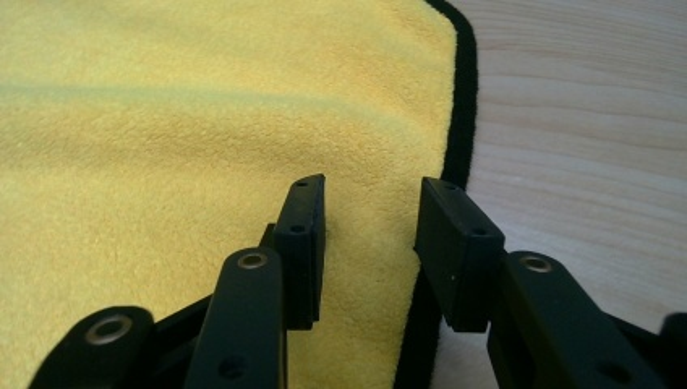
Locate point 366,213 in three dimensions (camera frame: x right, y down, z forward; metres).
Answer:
(0.007, 0.006, 0.103)

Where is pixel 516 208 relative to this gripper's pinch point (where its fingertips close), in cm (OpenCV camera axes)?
(4.9, -0.2, 0.6)

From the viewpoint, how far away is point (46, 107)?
0.113 metres

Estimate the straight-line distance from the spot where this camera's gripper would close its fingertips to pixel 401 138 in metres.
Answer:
0.026

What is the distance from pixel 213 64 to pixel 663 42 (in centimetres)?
20.1

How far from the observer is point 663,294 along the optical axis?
0.348 ft

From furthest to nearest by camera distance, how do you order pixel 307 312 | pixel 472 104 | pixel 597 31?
pixel 597 31 → pixel 472 104 → pixel 307 312

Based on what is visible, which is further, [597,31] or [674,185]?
[597,31]

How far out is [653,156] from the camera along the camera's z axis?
130 mm

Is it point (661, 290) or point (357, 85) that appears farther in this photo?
point (357, 85)

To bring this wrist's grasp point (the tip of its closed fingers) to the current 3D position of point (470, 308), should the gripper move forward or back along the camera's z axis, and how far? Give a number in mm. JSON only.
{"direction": "back", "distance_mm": 39}

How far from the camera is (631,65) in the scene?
0.153m

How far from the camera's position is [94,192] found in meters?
0.105

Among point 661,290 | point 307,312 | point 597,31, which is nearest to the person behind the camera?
point 307,312

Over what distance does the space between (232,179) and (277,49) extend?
0.238ft

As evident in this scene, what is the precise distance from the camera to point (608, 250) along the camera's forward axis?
11.2 cm

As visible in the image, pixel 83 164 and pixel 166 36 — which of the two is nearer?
pixel 83 164

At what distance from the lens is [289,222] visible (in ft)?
0.245

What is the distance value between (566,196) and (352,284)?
0.081 metres

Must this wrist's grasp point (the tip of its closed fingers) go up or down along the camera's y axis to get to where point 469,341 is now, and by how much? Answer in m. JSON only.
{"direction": "down", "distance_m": 0.035}

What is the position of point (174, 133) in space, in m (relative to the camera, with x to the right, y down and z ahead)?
(-0.053, -0.019, 0.111)

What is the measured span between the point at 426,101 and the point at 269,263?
9.8 cm

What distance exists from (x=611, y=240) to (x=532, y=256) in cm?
6.8

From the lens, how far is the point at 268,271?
64 millimetres

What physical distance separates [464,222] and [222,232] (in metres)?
0.064

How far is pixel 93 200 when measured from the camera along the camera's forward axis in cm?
10.3

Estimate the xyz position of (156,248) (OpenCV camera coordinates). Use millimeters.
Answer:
(-51, 15, 96)
